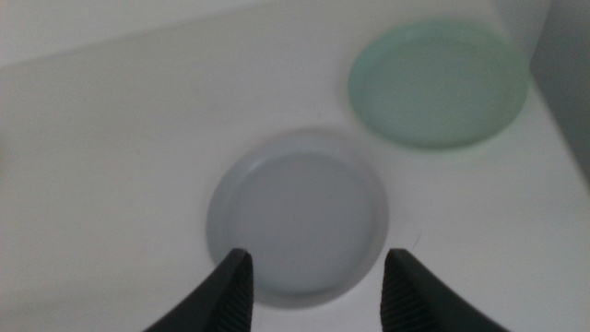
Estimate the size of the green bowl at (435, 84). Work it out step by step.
Real size ≈ 18.1 cm
Opposite edges: (348, 84), (526, 84)
Apparent size = 526 − 348 = 178 px
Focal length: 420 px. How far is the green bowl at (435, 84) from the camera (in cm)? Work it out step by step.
Depth = focal length × real size / apparent size = 420 × 18.1 / 178 = 42.7 cm
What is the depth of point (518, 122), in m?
0.411
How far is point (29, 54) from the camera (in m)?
0.624
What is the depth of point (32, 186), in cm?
52.2
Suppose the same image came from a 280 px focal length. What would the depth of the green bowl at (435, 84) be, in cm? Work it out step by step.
Depth = focal length × real size / apparent size = 280 × 18.1 / 178 = 28.5 cm
